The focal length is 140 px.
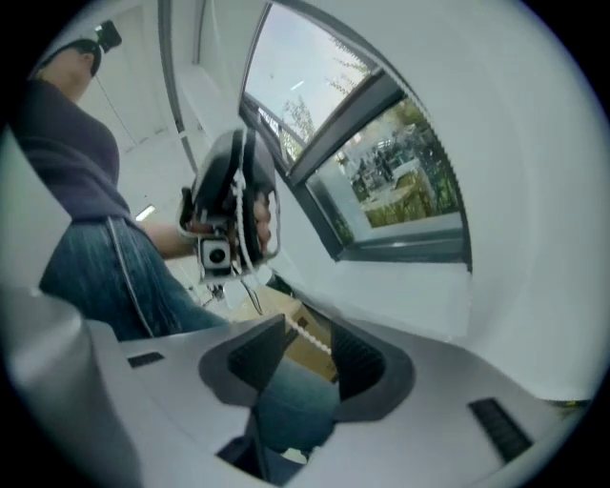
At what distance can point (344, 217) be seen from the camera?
101.7 cm

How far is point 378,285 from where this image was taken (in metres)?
0.568

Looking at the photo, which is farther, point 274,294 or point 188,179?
point 188,179

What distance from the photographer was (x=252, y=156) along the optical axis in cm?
9.5

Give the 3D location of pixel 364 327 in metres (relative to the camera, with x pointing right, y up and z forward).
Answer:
(0.037, -0.052, 0.081)

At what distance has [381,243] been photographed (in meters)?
0.764

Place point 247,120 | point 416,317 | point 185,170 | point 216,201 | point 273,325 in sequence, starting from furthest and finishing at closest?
point 185,170 > point 247,120 > point 416,317 > point 216,201 > point 273,325

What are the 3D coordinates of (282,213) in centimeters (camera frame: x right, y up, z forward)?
(-13.8, 18.8, 80.2)

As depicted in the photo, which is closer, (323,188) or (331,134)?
(331,134)

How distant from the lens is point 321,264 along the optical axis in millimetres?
903

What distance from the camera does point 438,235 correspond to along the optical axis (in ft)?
1.615

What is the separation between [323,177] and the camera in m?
0.945

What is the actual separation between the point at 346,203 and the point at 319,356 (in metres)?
0.977

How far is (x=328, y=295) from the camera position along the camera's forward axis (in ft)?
2.396

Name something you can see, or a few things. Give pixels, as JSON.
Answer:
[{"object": "bead chain", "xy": [314, 340]}]

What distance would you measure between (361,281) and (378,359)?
0.657 meters

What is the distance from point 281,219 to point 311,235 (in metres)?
0.207

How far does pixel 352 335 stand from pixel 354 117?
0.586 meters
